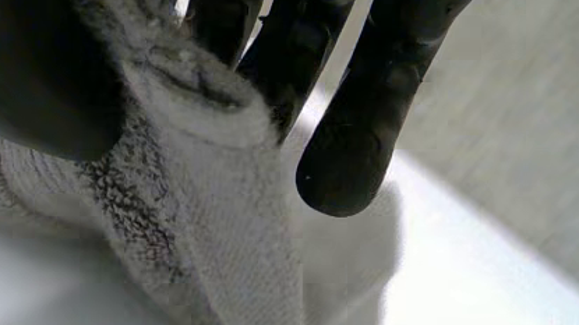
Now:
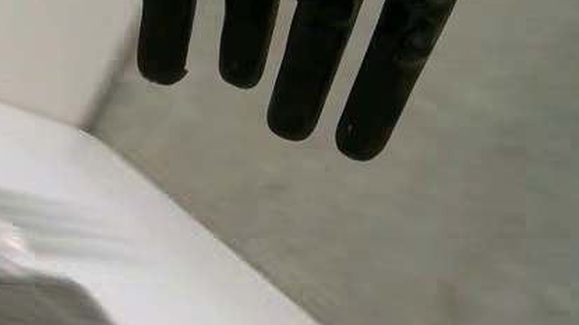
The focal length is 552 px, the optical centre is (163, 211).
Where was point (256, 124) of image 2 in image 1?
out of view
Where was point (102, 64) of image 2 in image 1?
out of view
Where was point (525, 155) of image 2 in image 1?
out of view
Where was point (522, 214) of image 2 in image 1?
out of view
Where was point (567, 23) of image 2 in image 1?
out of view
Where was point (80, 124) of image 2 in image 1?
out of view
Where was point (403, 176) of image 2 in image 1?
out of view
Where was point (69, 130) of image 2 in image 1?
out of view
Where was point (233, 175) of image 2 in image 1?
out of view
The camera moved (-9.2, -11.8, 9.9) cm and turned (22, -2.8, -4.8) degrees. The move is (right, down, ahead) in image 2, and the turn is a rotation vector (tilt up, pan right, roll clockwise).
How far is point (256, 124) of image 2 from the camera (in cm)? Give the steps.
Same point in image 1: out of view, so can't triangulate
Depth ≈ 72.3 cm
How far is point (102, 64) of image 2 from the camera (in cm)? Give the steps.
Same point in image 1: out of view, so can't triangulate
Depth ≈ 86.7 cm
